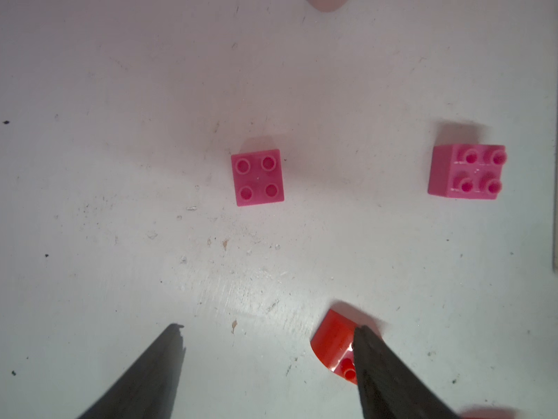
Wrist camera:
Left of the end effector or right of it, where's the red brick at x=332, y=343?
Going by the photo, right.
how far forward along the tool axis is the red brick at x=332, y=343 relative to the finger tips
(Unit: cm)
Still 4.8 cm.
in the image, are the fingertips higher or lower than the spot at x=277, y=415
The fingertips are higher in the image.
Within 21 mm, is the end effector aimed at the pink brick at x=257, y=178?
No.
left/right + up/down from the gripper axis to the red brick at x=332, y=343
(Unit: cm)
The in-plane displacement from the gripper axis to the red brick at x=332, y=343 amounts to 5.0 cm to the right and 7.3 cm down.
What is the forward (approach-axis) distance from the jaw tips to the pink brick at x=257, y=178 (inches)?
Roughly 3.1 in.
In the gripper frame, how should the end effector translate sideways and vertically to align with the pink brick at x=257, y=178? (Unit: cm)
It's 0.4 cm to the left and 3.5 cm up.
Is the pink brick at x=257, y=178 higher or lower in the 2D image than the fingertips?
The pink brick at x=257, y=178 is higher in the 2D image.
